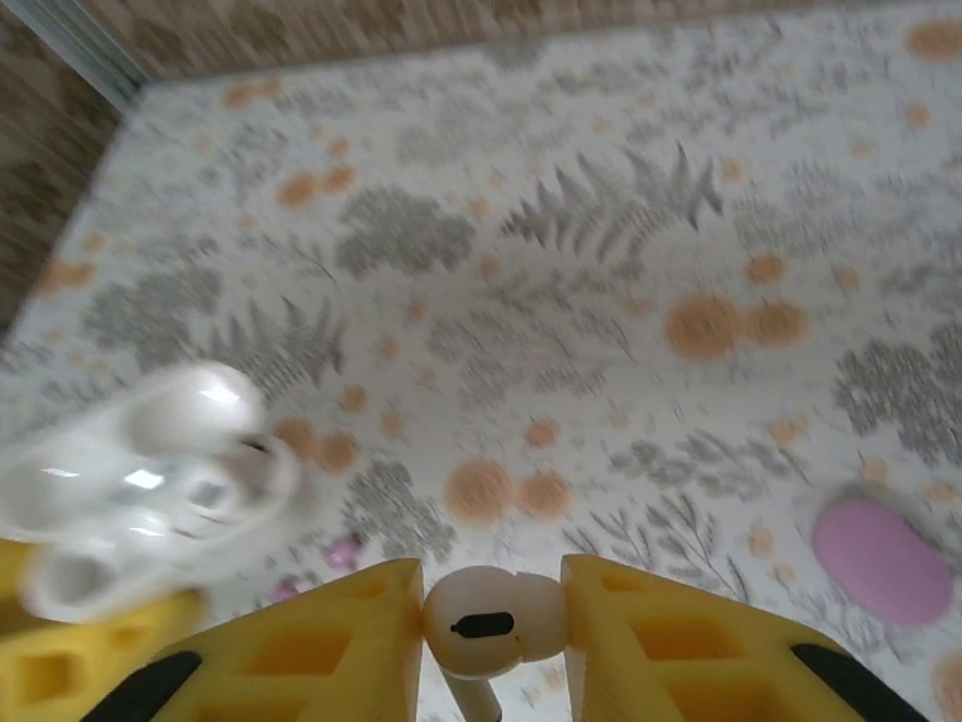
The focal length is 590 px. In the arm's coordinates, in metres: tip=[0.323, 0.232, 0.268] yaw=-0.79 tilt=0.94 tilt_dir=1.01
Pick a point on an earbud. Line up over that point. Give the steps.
Earbud: pixel (492, 620)
Going straight down, the gripper lands at: (492, 584)
Error right in the image ≈ 0.003 m
Error up in the image ≈ -0.006 m
Image right, in the arm's axes = (cos(yaw), sin(yaw)) = (cos(-0.79), sin(-0.79)) = (0.704, -0.710)
Image up, in the arm's axes = (-sin(yaw), cos(yaw)) = (0.710, 0.704)
Move = error right * image right + error up * image up = 0.003 * (0.704, -0.710) + (-0.006) * (0.710, 0.704) = (-0.002, -0.006) m
Goal = tip + move = (0.323, 0.232) + (-0.002, -0.006) = (0.321, 0.226) m
Distance to move = sqrt((-0.002)^2 + (-0.006)^2) = 0.006 m
Lined up before the move (within 0.02 m)? 0.006 < 0.02, so yes
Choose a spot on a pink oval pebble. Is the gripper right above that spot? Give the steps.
Pink oval pebble: pixel (866, 548)
Going straight down, the gripper lands at: (492, 584)
Error right in the image ≈ 0.114 m
Error up in the image ≈ 0.032 m
Image right, in the arm's axes = (cos(yaw), sin(yaw)) = (cos(-0.79), sin(-0.79)) = (0.704, -0.710)
Image up, in the arm's axes = (-sin(yaw), cos(yaw)) = (0.710, 0.704)
Move = error right * image right + error up * image up = 0.114 * (0.704, -0.710) + 0.032 * (0.710, 0.704) = (0.103, -0.058) m
Goal = tip + move = (0.323, 0.232) + (0.103, -0.058) = (0.426, 0.174) m
Distance to move = sqrt(0.103^2 + (-0.058)^2) = 0.118 m
Lined up (within 0.02 m)? 0.118 >= 0.02, so no
